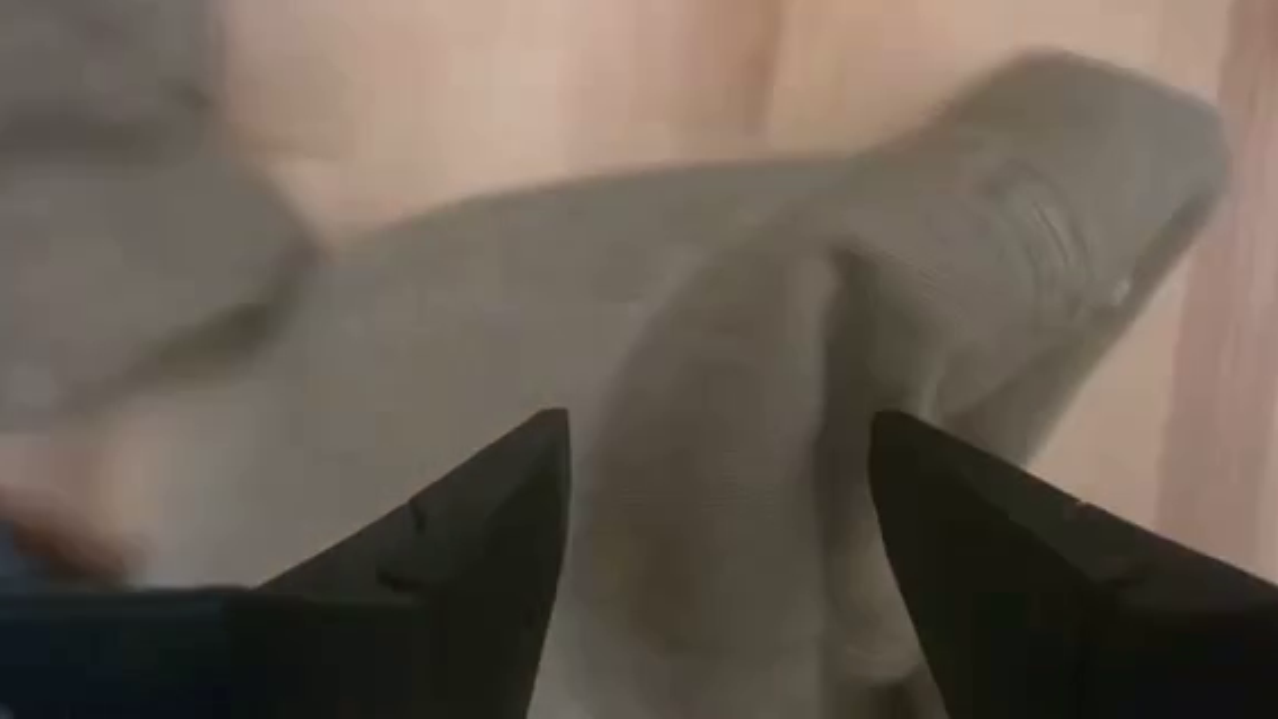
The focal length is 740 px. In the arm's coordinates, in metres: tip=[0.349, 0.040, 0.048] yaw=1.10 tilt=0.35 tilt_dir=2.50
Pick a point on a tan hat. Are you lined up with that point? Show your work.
Tan hat: at (847, 358)
Where the gripper would land: (703, 405)
Offset right in the image ≈ 0.025 m
Offset up in the image ≈ 0.010 m
Image right, in the arm's axes = (cos(yaw), sin(yaw)) = (cos(1.10), sin(1.10)) = (0.454, 0.891)
Image up, in the arm's axes = (-sin(yaw), cos(yaw)) = (-0.891, 0.454)
Move = offset right × image right + offset up × image up = 0.025 × (0.454, 0.891) + 0.010 × (-0.891, 0.454) = (0.002, 0.027) m
Target = tip + move = (0.349, 0.040) + (0.002, 0.027) = (0.351, 0.067) m
Distance to move = √(0.002² + 0.027²) = 0.027 m
Lined up (within 0.02 m)? 0.027 ≥ 0.02, so no
